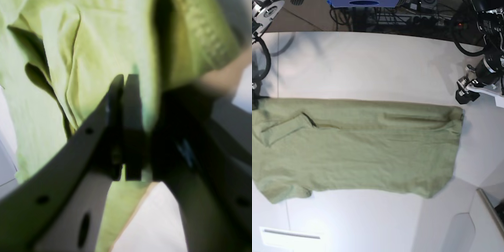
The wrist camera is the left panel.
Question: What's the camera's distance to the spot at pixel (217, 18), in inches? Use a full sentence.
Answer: Relative to the camera, the spot at pixel (217, 18) sits at a depth of 3.0 inches.

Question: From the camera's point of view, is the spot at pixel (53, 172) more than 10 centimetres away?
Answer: No.

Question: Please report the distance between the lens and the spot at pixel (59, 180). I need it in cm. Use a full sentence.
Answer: Seen from the camera, the spot at pixel (59, 180) lies at a depth of 6.5 centimetres.

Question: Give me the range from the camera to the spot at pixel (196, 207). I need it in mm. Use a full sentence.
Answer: The spot at pixel (196, 207) has a depth from the camera of 73 millimetres.

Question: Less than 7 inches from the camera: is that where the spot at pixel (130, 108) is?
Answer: Yes.

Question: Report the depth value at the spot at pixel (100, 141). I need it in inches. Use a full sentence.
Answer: The camera is separated from the spot at pixel (100, 141) by 3.2 inches.

